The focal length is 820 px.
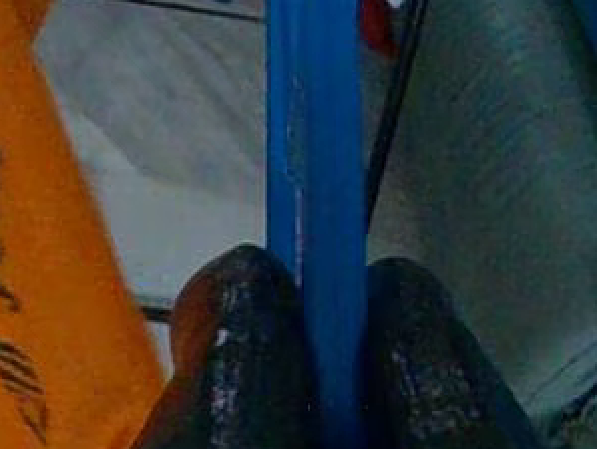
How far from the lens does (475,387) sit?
0.07 meters

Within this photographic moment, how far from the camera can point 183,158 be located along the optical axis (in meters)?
1.02

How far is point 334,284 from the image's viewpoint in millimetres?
74

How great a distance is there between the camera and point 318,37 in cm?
7.3

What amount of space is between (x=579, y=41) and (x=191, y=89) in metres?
0.62

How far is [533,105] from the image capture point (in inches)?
21.97

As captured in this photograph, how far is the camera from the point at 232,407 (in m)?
0.06

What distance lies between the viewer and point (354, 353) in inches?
2.92

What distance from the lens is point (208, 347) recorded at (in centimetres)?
7.1

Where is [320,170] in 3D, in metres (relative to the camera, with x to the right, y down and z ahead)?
(0.002, -0.005, 0.074)

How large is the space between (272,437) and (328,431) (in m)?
0.01

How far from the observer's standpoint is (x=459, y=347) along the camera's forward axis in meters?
0.07

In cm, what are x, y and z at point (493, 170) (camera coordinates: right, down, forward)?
(13.0, -3.6, 56.0)

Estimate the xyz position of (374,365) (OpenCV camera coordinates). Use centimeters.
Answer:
(0.7, 1.2, 7.1)
